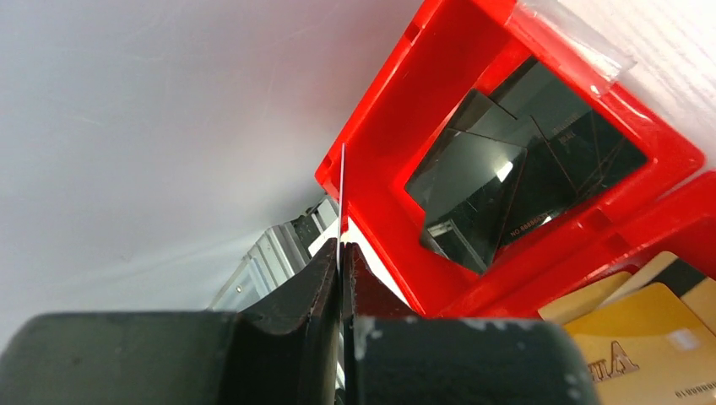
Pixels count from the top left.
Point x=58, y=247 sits two hundred fifty-six millimetres from the camera.
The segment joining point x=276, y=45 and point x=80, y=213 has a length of one hundred sixty-nine millimetres.
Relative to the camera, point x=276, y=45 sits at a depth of one hundred ninety-one millimetres.
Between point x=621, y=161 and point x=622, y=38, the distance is fifty-nine millimetres.
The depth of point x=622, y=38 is one hundred seventy-five millimetres.
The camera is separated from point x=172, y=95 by one hundred eighty-seven millimetres.
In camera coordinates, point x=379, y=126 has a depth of two hundred fifteen millimetres.
